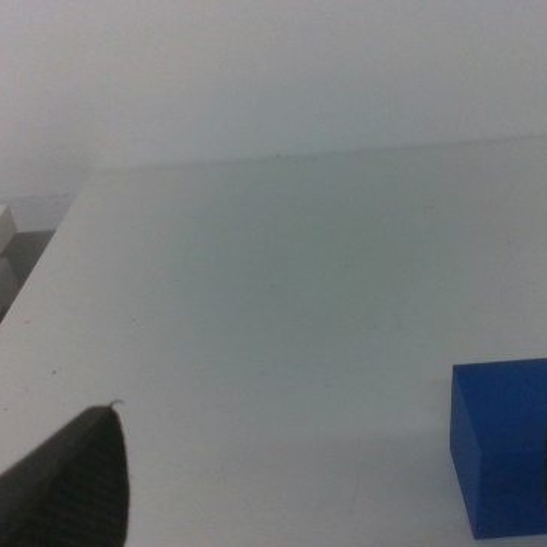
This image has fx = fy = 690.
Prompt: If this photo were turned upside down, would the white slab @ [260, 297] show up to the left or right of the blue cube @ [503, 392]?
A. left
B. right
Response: B. right

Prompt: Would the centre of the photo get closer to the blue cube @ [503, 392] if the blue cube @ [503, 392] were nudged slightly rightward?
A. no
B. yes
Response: A. no

